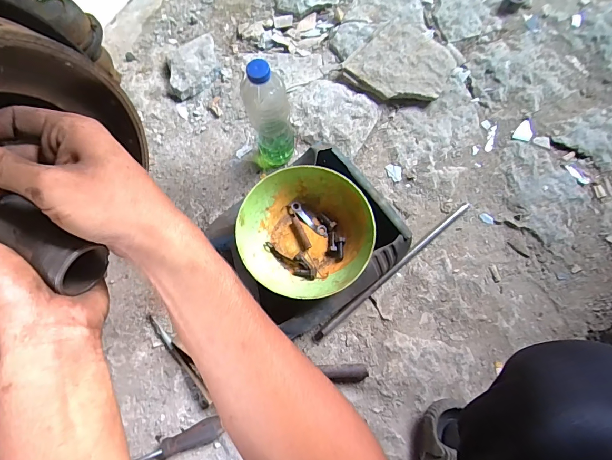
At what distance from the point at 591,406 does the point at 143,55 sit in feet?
2.798

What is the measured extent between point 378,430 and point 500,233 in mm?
382

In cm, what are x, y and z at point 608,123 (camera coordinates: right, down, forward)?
(53.6, -18.8, 62.8)

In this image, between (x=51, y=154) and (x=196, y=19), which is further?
(x=196, y=19)

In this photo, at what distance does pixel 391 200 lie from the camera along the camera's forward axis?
0.641m

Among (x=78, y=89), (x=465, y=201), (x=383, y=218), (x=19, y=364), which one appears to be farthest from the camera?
(x=465, y=201)

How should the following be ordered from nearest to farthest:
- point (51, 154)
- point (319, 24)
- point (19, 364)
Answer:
point (19, 364) → point (51, 154) → point (319, 24)

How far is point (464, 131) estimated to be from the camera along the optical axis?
670mm

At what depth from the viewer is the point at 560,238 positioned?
0.592 meters

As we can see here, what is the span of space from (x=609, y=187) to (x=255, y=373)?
70.0 cm

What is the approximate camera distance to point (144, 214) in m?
0.222

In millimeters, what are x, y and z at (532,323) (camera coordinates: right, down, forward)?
(366, 150, 573)

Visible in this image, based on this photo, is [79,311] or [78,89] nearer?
[79,311]

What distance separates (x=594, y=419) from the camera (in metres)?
0.177

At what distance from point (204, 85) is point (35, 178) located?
0.556 meters

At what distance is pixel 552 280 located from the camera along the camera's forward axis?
0.589 meters

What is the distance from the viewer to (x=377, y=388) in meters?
0.554

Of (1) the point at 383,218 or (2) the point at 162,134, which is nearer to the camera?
(1) the point at 383,218

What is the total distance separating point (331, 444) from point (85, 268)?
212mm

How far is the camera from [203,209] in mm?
655

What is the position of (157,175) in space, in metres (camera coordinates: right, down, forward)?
(-0.280, -0.102, 0.668)

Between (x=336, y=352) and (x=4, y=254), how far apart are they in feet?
1.538

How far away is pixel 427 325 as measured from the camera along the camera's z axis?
580mm
